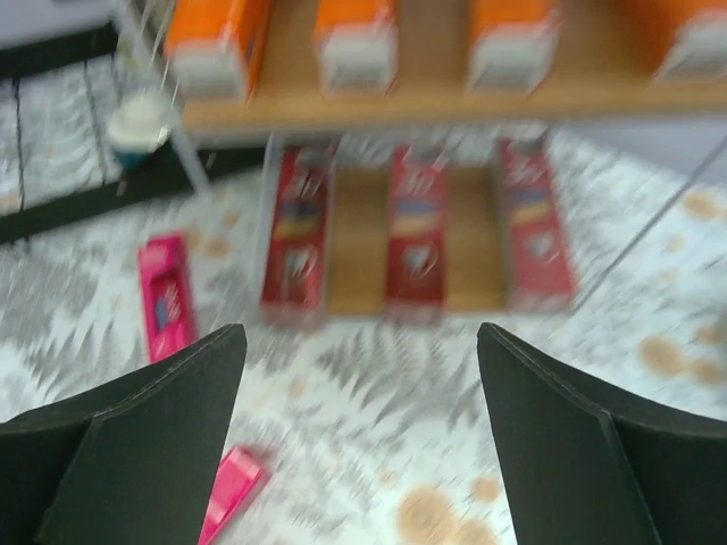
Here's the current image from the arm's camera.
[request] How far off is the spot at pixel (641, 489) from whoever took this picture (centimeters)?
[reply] It's about 6.2 cm away.
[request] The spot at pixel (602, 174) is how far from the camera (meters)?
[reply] Roughly 0.525 m from the viewpoint.
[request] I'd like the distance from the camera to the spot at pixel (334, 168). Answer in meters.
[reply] The camera is 0.473 m from the spot at pixel (334, 168).
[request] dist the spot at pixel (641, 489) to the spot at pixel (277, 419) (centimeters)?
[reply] Somewhere around 36.7 cm.
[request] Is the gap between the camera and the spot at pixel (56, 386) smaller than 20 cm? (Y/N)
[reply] N
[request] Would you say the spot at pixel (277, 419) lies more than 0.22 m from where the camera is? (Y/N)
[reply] Y
